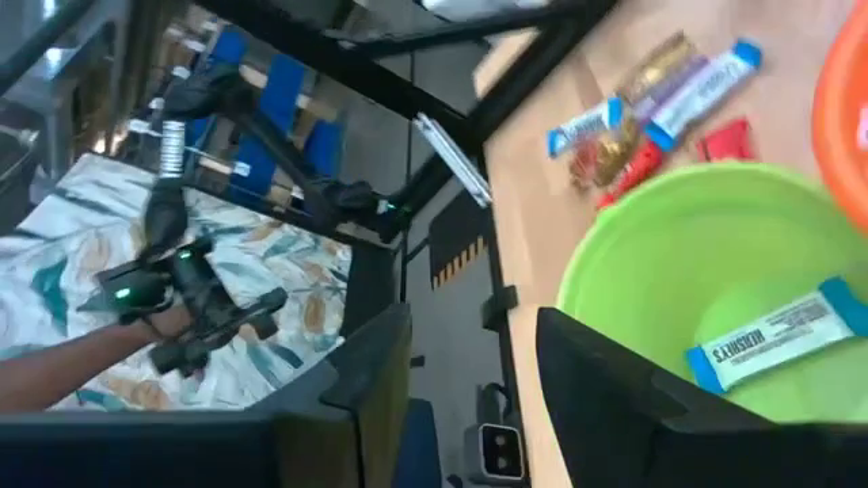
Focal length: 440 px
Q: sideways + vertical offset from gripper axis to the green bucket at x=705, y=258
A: right by 153 mm; down by 43 mm
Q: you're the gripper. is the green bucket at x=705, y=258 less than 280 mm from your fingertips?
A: yes
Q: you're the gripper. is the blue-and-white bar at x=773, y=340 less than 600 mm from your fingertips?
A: yes
